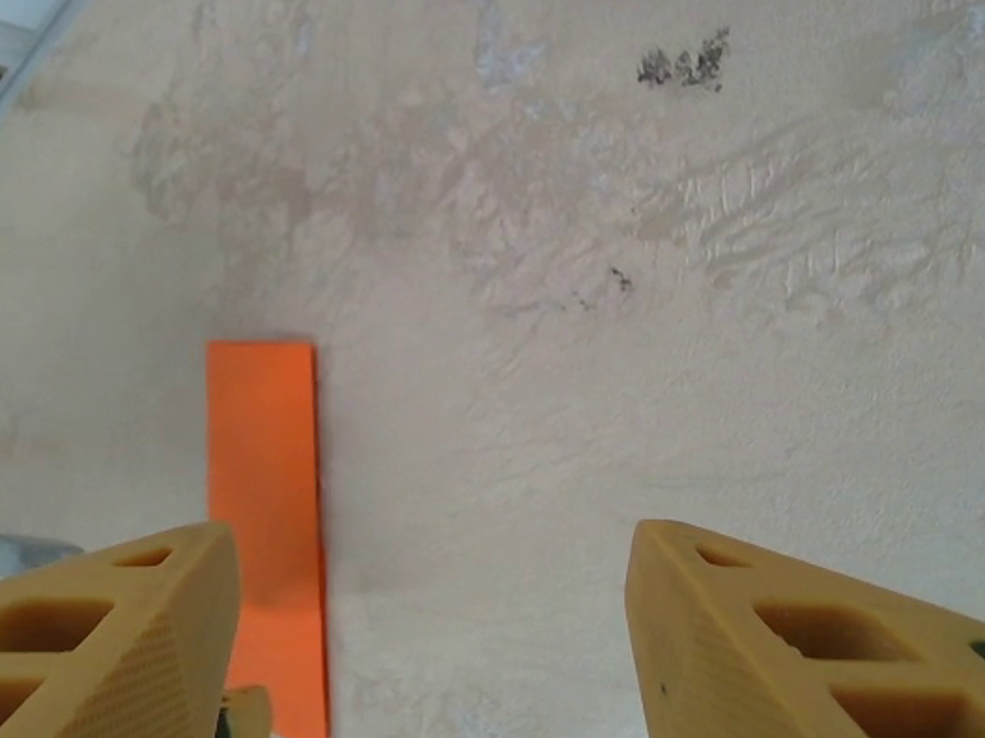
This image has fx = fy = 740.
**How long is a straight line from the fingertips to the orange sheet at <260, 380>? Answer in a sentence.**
The Euclidean distance from the gripper fingertips to the orange sheet at <260, 380> is 30.2cm.

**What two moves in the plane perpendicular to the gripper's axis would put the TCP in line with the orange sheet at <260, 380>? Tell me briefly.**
The gripper should go 9.1cm left and 14.1cm down.

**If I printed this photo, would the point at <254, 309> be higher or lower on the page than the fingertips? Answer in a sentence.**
The point at <254, 309> is higher in the photo.

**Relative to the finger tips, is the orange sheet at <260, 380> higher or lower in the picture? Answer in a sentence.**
In the picture, the orange sheet at <260, 380> appears higher than the finger tips.

